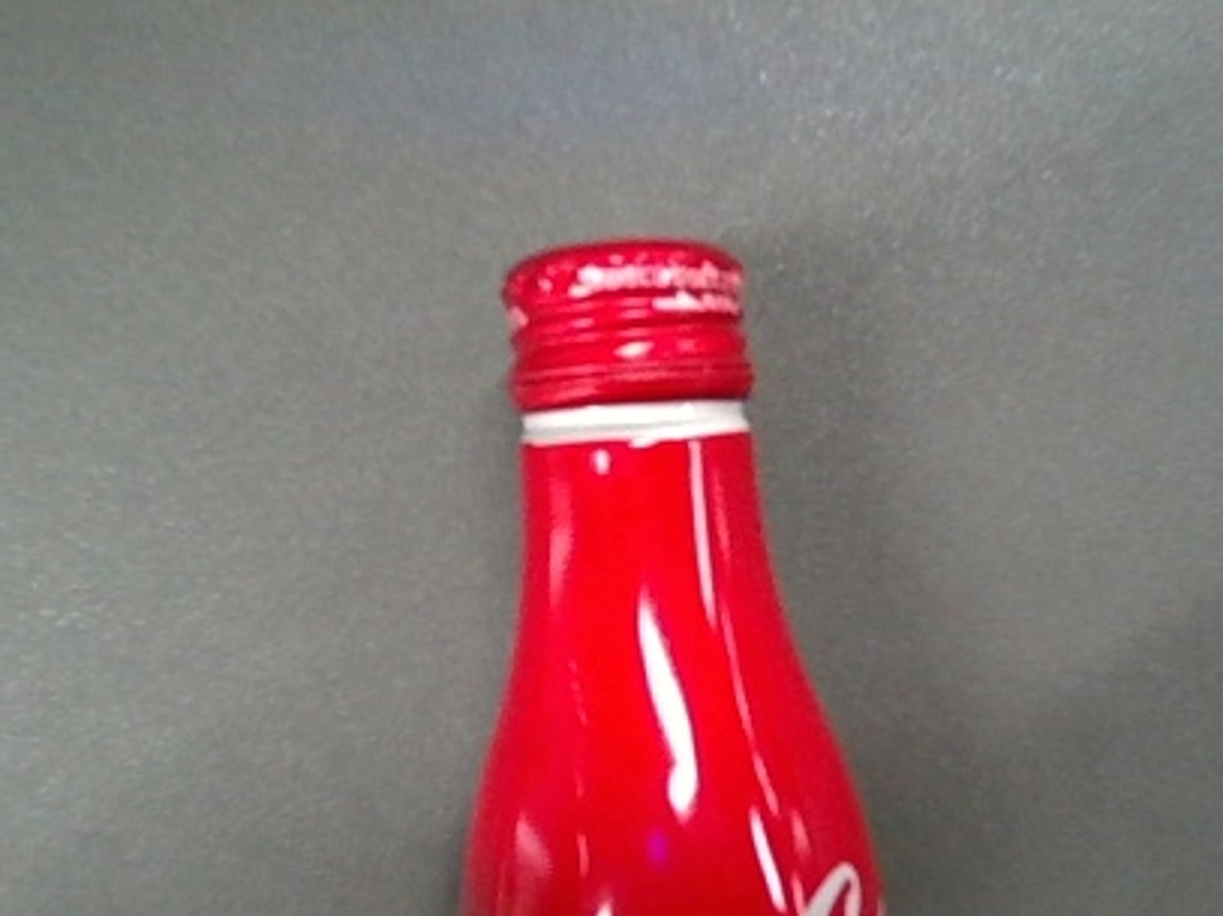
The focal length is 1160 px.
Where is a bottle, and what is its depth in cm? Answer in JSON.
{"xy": [671, 866], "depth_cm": 12.3}
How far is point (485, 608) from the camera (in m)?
0.17
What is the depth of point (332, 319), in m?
0.16
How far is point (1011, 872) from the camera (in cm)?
17.2
